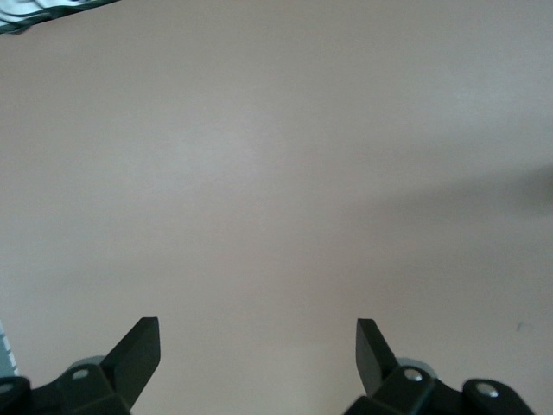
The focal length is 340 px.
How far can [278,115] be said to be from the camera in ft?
1.886

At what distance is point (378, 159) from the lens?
56.9cm

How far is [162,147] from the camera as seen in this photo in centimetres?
60.9

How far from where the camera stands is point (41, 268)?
0.685 meters

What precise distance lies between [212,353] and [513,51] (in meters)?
0.747

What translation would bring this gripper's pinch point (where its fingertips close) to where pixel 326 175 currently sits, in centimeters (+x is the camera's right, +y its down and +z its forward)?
(9.2, -12.5, 41.9)

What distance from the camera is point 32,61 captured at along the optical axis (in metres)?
0.609

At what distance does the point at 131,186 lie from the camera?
630 millimetres

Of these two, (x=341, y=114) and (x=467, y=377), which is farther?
(x=467, y=377)

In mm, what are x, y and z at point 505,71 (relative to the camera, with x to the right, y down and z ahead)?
(357, -220, 522)

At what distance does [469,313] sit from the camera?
0.597 m

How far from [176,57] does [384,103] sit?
0.363 metres

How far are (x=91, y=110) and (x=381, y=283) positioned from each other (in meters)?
0.619

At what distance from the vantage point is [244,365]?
669 millimetres

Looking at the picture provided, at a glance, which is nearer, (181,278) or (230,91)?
(230,91)

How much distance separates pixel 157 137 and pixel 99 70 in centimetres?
15.8

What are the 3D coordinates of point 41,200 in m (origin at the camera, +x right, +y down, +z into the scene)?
(-0.470, -0.022, 0.657)

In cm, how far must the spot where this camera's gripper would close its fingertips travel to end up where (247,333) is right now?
52.5

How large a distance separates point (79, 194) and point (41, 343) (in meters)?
0.350

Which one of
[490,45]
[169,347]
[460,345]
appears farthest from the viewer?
[169,347]

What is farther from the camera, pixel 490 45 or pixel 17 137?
pixel 17 137

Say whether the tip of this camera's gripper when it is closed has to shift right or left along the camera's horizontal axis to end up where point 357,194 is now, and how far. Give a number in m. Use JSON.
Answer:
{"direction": "right", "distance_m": 0.146}

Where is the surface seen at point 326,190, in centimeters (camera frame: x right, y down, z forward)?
(8.2, -3.6, 58.8)

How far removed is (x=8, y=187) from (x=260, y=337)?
0.583 m

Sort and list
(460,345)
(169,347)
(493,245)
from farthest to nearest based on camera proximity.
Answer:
1. (169,347)
2. (460,345)
3. (493,245)

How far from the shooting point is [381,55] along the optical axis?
53.9 cm

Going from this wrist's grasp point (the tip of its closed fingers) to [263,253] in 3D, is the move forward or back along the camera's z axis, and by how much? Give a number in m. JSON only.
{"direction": "forward", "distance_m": 0.459}
